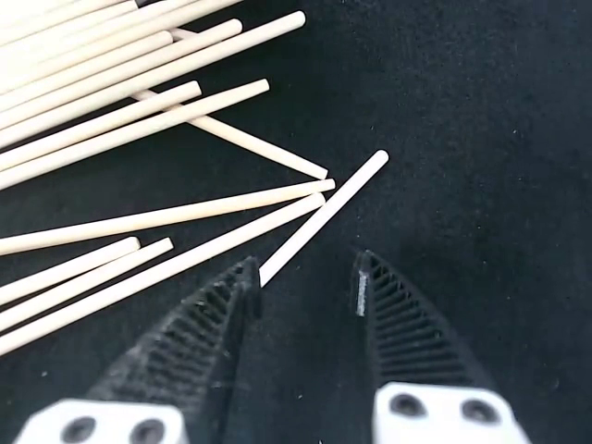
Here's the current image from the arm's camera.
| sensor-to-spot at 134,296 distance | 15.8 centimeters |
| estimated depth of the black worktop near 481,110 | 18.4 centimeters |
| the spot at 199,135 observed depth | 17.0 centimeters |
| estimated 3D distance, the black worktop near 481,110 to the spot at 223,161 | 11.4 centimeters |
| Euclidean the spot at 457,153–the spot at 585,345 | 9.5 centimeters |
